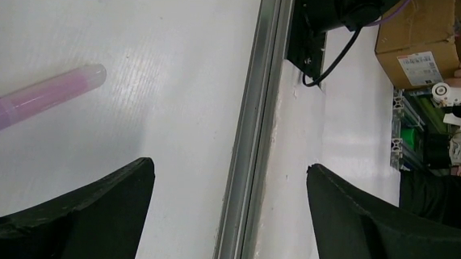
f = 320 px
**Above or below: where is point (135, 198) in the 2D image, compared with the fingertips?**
Below

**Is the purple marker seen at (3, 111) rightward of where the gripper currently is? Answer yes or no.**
No

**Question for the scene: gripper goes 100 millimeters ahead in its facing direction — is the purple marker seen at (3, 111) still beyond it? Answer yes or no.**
No

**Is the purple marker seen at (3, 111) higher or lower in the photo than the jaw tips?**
Higher

